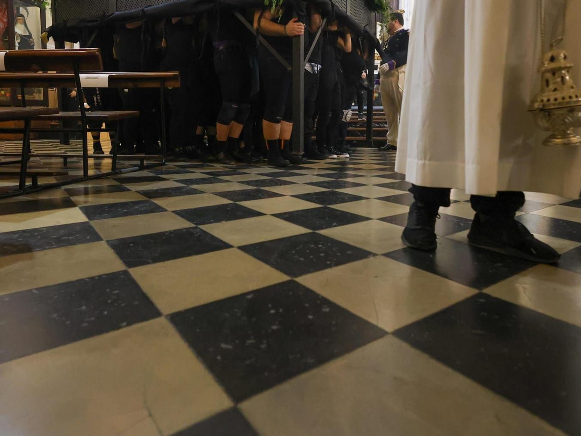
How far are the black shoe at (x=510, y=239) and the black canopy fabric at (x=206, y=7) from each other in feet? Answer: Approx. 10.0ft.
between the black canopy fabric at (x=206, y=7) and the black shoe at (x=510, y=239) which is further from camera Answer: The black canopy fabric.
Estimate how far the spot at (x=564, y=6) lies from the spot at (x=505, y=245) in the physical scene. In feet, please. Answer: Approx. 2.5ft.
